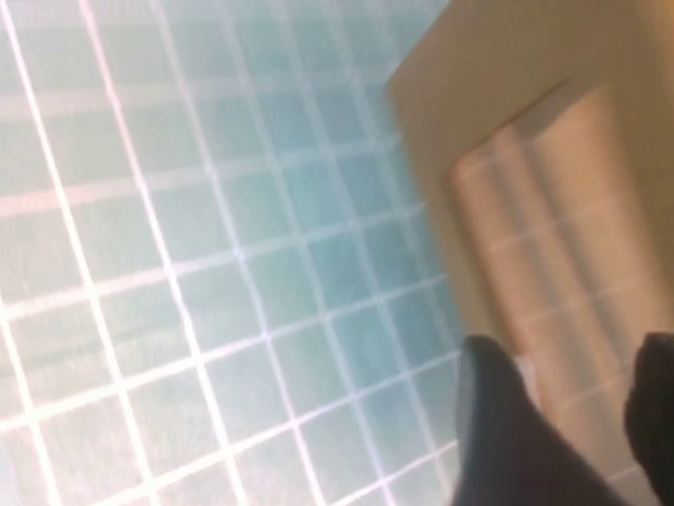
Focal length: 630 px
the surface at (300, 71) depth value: 41 centimeters
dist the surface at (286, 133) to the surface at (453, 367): 18 centimeters
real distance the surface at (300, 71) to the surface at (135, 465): 26 centimeters
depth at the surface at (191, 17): 39 centimeters
